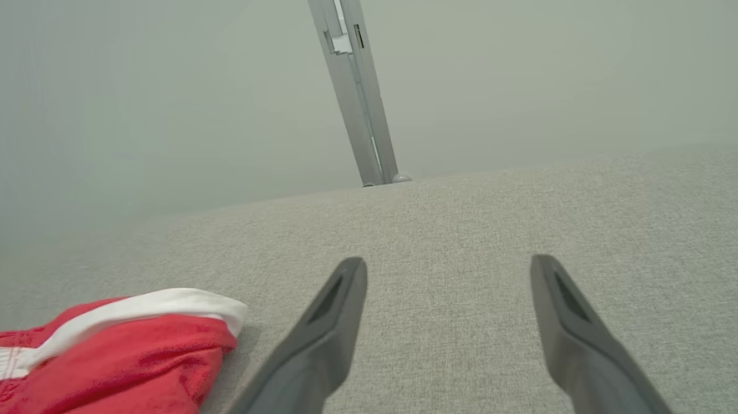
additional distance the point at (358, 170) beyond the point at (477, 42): 0.139 m
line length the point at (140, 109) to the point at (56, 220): 0.389 m
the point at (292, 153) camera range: 0.802 m
